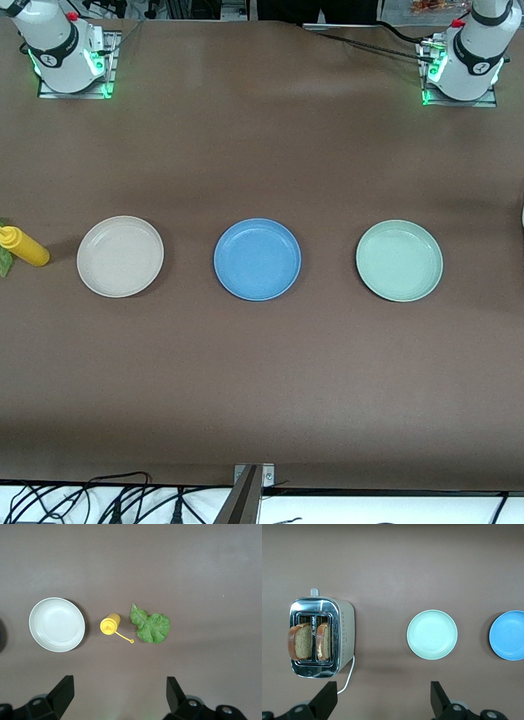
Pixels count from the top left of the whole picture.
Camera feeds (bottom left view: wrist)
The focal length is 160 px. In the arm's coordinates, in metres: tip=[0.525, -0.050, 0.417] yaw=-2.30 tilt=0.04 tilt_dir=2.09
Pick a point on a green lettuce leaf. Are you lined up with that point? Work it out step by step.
Green lettuce leaf: pixel (151, 628)
Where the gripper would land: (129, 620)
Gap right in the picture ~ 0.079 m
Gap up in the picture ~ -0.024 m
Picture right, in the arm's axes = (cos(yaw), sin(yaw)) = (cos(-2.30), sin(-2.30)) = (-0.666, -0.746)
Picture up, in the arm's axes = (-sin(yaw), cos(yaw)) = (0.746, -0.666)
Move = gap right * picture right + gap up * picture up = 0.079 * (-0.666, -0.746) + (-0.024) * (0.746, -0.666) = (-0.071, -0.043) m
New position = tip + move = (0.525, -0.050) + (-0.071, -0.043) = (0.454, -0.093) m
Distance to move = sqrt((-0.071)**2 + (-0.043)**2) = 0.083 m
Lined up (within 0.02 m)? 0.083 >= 0.02, so no
